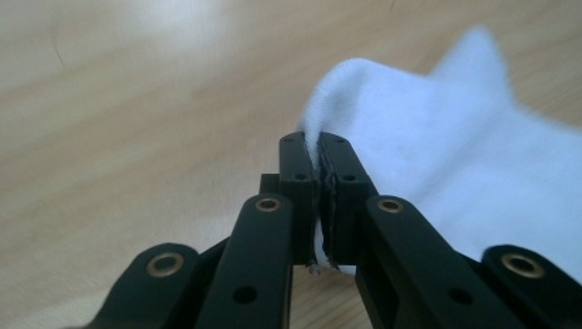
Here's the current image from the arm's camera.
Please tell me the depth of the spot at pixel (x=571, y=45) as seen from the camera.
About 17.8cm
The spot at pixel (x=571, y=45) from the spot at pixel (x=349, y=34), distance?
About 13.0cm
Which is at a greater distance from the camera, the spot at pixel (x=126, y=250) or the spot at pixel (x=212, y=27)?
The spot at pixel (x=212, y=27)
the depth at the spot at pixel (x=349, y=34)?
About 17.1cm
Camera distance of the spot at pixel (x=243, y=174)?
About 13.2cm
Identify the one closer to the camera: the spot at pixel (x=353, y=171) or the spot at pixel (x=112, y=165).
The spot at pixel (x=353, y=171)
